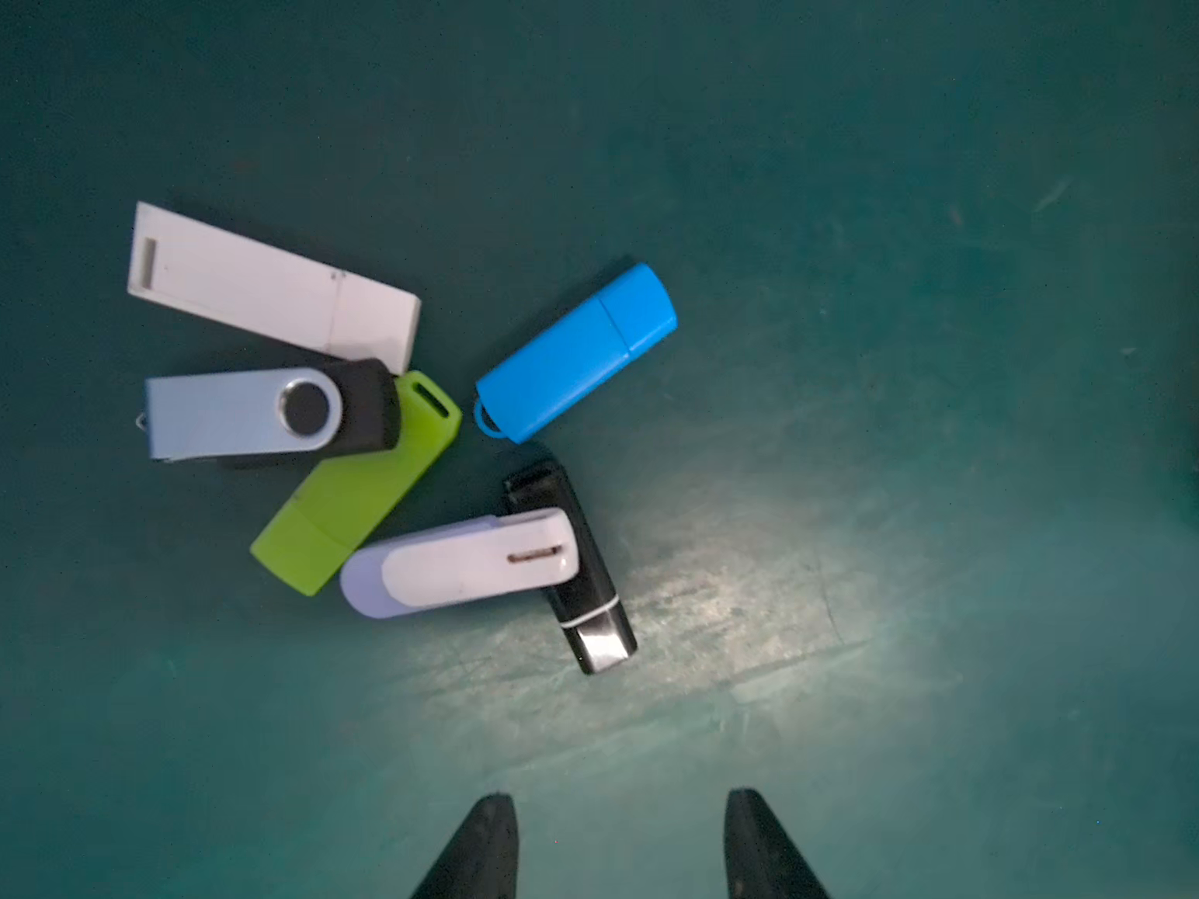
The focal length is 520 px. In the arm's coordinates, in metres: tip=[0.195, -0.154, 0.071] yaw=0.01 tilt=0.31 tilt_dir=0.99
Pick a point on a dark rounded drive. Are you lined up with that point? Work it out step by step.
Dark rounded drive: pixel (304, 402)
Going straight down, the gripper lands at: (593, 639)
Error right in the picture ≈ -0.063 m
Error up in the picture ≈ 0.063 m
Picture right, in the arm's axes = (cos(yaw), sin(yaw)) = (cos(0.01), sin(0.01)) = (1.000, 0.010)
Picture up, in the arm's axes = (-sin(yaw), cos(yaw)) = (-0.010, 1.000)
Move = error right × picture right + error up × picture up = -0.063 × (1.000, 0.010) + 0.063 × (-0.010, 1.000) = (-0.064, 0.062) m
Target = tip + move = (0.195, -0.154) + (-0.064, 0.062) = (0.131, -0.092) m
Length of the move = √((-0.064)² + 0.062²) = 0.089 m
Lined up (within 0.02 m)? 0.089 ≥ 0.02, so no
